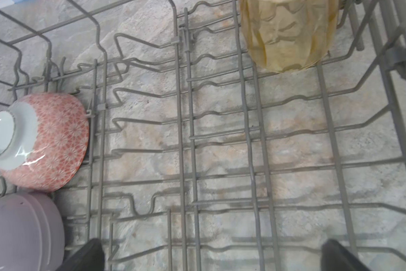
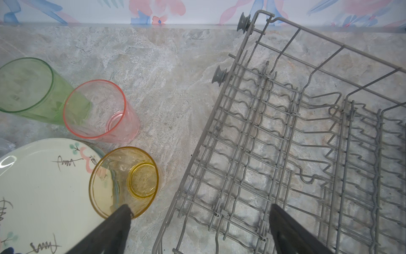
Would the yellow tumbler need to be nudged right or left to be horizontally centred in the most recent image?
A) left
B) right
B)
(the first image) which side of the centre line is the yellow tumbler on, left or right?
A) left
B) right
B)
